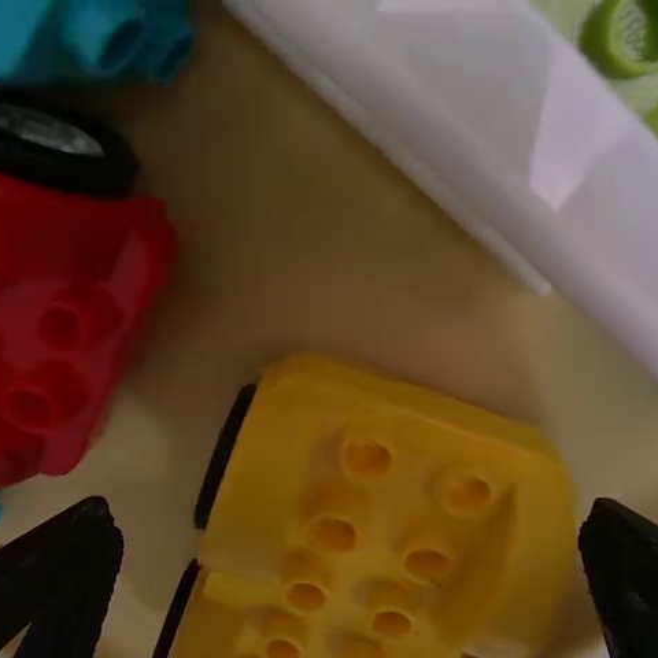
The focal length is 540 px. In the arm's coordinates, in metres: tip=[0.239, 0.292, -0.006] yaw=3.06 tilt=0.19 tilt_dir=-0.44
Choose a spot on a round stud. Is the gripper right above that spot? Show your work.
Round stud: pixel (638, 33)
Going straight down, the gripper lands at: (346, 528)
Error right in the picture ≈ 0.034 m
Error up in the picture ≈ 0.076 m
Picture right, in the arm's axes = (cos(yaw), sin(yaw)) = (cos(3.06), sin(3.06)) = (-0.997, 0.082)
Picture up, in the arm's axes = (-sin(yaw), cos(yaw)) = (-0.082, -0.997)
Move = error right × picture right + error up × picture up = 0.034 × (-0.997, 0.082) + 0.076 × (-0.082, -0.997) = (-0.040, -0.073) m
Goal = tip + move = (0.239, 0.292) + (-0.040, -0.073) = (0.199, 0.219) m
Length of the move = √((-0.040)² + (-0.073)²) = 0.083 m
Lined up (within 0.02 m)? 0.083 ≥ 0.02, so no
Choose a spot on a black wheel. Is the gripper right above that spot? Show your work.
Black wheel: pixel (82, 166)
Going straight down, the gripper lands at: (346, 528)
Error right in the picture ≈ -0.039 m
Error up in the picture ≈ 0.061 m
Picture right, in the arm's axes = (cos(yaw), sin(yaw)) = (cos(3.06), sin(3.06)) = (-0.997, 0.082)
Picture up, in the arm's axes = (-sin(yaw), cos(yaw)) = (-0.082, -0.997)
Move = error right × picture right + error up × picture up = -0.039 × (-0.997, 0.082) + 0.061 × (-0.082, -0.997) = (0.034, -0.064) m
Goal = tip + move = (0.239, 0.292) + (0.034, -0.064) = (0.273, 0.228) m
Length of the move = √(0.034² + (-0.064)²) = 0.072 m
Lined up (within 0.02 m)? 0.072 ≥ 0.02, so no
